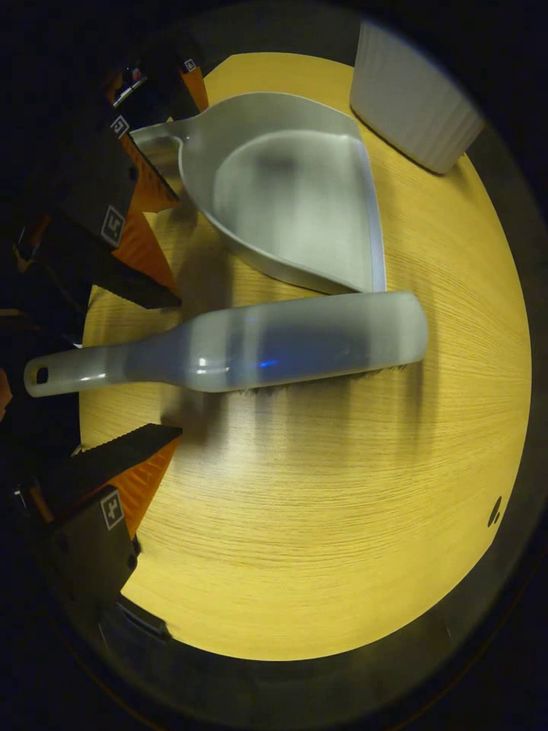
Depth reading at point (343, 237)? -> 144 mm
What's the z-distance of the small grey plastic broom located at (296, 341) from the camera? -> 108 mm
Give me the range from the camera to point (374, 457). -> 139 mm
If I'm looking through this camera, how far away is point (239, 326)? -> 109 mm
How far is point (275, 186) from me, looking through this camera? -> 146 mm
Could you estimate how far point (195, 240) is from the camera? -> 151 mm
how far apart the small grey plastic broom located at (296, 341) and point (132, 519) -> 121 mm
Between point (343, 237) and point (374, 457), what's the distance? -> 149 mm
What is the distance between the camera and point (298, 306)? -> 111 mm
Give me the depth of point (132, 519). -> 76 mm
